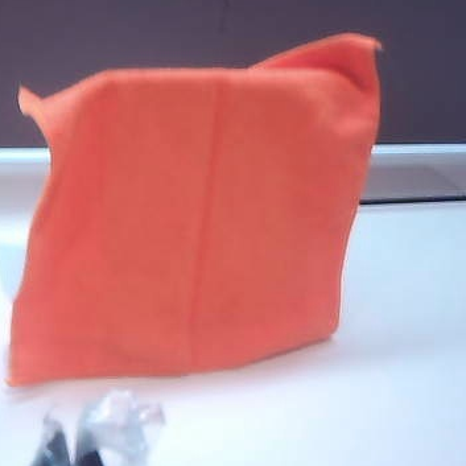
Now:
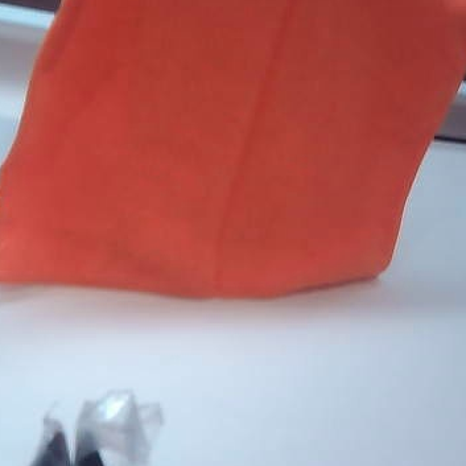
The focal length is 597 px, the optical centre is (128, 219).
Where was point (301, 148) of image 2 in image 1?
[242, 250]
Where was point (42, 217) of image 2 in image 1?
[48, 331]
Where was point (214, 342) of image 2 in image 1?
[193, 413]
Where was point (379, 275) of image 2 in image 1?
[331, 334]
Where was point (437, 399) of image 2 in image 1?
[380, 439]
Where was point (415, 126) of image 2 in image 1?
[333, 219]
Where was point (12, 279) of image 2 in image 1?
[30, 382]
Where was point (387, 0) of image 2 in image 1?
[286, 135]
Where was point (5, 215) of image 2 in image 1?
[20, 334]
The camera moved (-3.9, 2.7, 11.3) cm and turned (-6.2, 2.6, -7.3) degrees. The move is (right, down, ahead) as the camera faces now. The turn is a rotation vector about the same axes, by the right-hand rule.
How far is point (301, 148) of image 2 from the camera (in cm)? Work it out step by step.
Same point in image 1: (242, 250)
Lens distortion: small
With the camera's turn undone = (242, 250) rotated by (6.2, -2.6, 7.3) degrees = (213, 198)
Shift in x = 213 - 301 = -88 px
Pixels from centre = 213 - 128 = 85 px
Depth = (focal length * move right - pixels from centre * move ahead) / shift = (597 * (-3.9) - 85 * 11.3) / (-88) = (-2328.3 - 960.5) / (-88) = -3288.8 / (-88) = 37.4 cm
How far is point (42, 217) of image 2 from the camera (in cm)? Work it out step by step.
Same point in image 1: (48, 331)
Lens distortion: small
With the camera's turn undone = (48, 331) rotated by (6.2, -2.6, 7.3) degrees = (12, 253)
Shift in y = 253 - 217 = 36 px
Pixels from centre = 253 - 219 = 34 px
Depth = (focal length * move down - pixels from centre * move ahead) / shift = (597 * 2.7 - 34 * 11.3) / 36 = (1611.9 - 384.2) / 36 = 1227.7 / 36 = 34.1 cm
